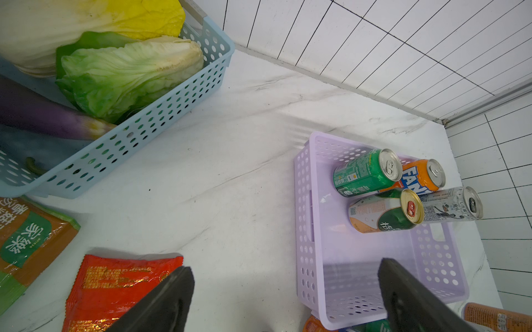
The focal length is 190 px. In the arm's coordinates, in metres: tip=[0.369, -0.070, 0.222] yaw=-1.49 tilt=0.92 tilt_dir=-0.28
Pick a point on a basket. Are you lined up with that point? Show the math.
Basket: at (340, 255)
Spot straight below the gripper: (214, 253)
Error right in the picture ≈ 0.229 m
Error up in the picture ≈ -0.007 m
Picture right, in the arm's axes = (cos(yaw), sin(yaw)) = (cos(-1.49), sin(-1.49)) = (0.081, -0.997)
Picture up, in the arm's axes = (-sin(yaw), cos(yaw)) = (0.997, 0.081)
Move = error right × picture right + error up × picture up = 0.229 × (0.081, -0.997) + (-0.007) × (0.997, 0.081) = (0.012, -0.229) m
Goal = tip + move = (0.369, -0.070) + (0.012, -0.229) = (0.381, -0.299) m
Length of the move = √(0.012² + (-0.229)²) = 0.229 m
Lined up (within 0.02 m)? 0.229 ≥ 0.02, so no
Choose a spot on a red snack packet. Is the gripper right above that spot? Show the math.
Red snack packet: at (113, 282)
Spot straight below the gripper: (214, 253)
Error right in the picture ≈ -0.107 m
Error up in the picture ≈ -0.025 m
Picture right, in the arm's axes = (cos(yaw), sin(yaw)) = (cos(-1.49), sin(-1.49)) = (0.081, -0.997)
Picture up, in the arm's axes = (-sin(yaw), cos(yaw)) = (0.997, 0.081)
Move = error right × picture right + error up × picture up = -0.107 × (0.081, -0.997) + (-0.025) × (0.997, 0.081) = (-0.034, 0.105) m
Goal = tip + move = (0.369, -0.070) + (-0.034, 0.105) = (0.335, 0.035) m
Length of the move = √((-0.034)² + 0.105²) = 0.110 m
Lined up (within 0.02 m)? 0.110 ≥ 0.02, so no
